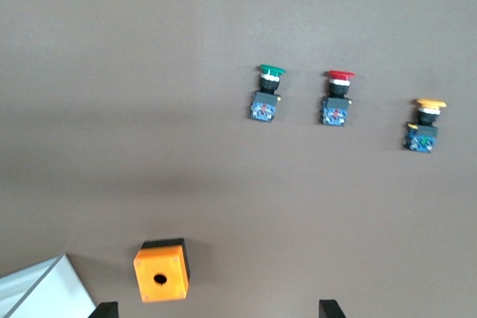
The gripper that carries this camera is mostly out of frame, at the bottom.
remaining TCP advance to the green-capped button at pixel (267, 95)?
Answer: ~340 mm
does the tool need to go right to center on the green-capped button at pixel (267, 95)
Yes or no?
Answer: Yes
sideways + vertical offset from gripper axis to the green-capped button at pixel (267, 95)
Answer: Right: 52 mm, then up: 148 mm
